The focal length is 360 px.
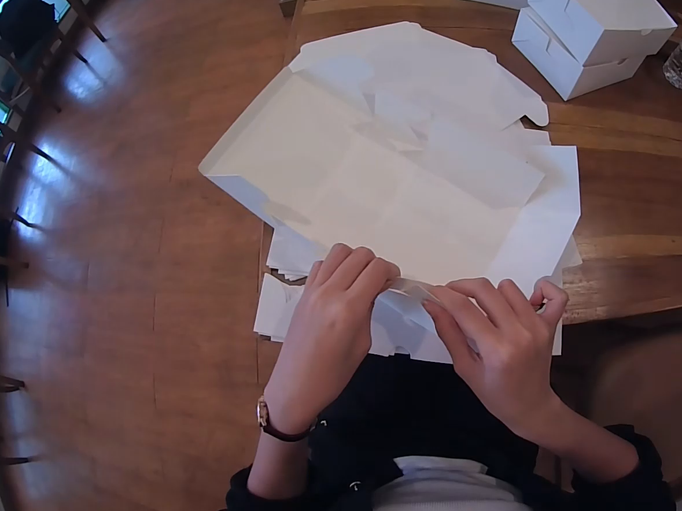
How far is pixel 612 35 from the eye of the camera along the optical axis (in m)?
0.247

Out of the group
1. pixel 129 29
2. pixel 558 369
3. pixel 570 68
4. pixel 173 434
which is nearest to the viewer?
pixel 570 68

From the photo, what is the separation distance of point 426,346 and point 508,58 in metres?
0.386

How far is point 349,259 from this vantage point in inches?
10.38

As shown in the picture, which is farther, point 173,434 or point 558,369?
point 173,434

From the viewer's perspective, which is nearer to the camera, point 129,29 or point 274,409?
point 274,409

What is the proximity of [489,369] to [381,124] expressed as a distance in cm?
27.7

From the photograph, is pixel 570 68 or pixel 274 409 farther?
pixel 570 68

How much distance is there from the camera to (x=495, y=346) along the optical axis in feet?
0.715

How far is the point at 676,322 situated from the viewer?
639 millimetres

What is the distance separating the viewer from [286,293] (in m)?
0.353

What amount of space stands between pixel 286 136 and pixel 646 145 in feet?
1.527

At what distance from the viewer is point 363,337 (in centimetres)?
26.3

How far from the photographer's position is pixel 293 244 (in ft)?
1.191

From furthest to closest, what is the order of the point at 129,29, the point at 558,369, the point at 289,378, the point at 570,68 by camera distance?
1. the point at 129,29
2. the point at 558,369
3. the point at 570,68
4. the point at 289,378

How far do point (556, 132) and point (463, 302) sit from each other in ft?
0.892

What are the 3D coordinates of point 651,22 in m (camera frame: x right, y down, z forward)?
(0.358, -0.283, 0.229)

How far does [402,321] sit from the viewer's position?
32.8 cm

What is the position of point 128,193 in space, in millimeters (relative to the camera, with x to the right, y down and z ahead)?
(-975, -267, 1390)

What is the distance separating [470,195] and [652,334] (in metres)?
0.739

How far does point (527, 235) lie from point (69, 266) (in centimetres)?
184.5

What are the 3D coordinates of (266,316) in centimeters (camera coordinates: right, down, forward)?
(-7.5, 6.1, 35.0)

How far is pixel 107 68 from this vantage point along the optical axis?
1820 mm
